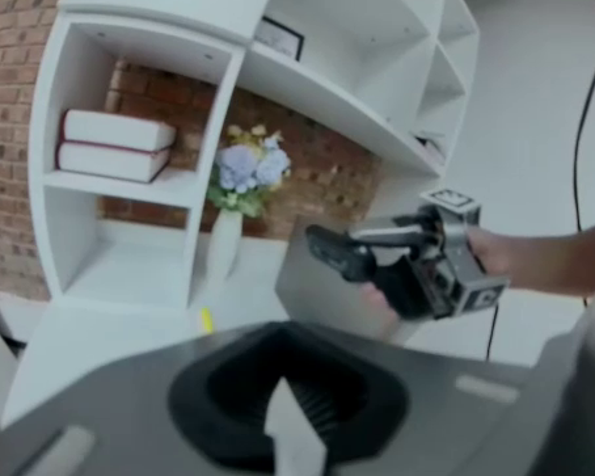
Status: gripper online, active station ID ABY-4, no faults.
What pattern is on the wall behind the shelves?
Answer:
Reddish-brown brick
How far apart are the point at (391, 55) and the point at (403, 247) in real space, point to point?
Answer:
That's roughly 60.0 centimetres.
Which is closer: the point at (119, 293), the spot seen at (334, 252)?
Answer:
The spot seen at (334, 252) is closer to the camera.
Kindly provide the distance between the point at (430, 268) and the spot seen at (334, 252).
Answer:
My estimate is 11.5 centimetres.
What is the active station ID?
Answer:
ABY-4
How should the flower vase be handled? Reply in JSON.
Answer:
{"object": "flower vase", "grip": "gently around the body", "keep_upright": true, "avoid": "squeezing the flowers"}
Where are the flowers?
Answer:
The flowers are in the white vase.
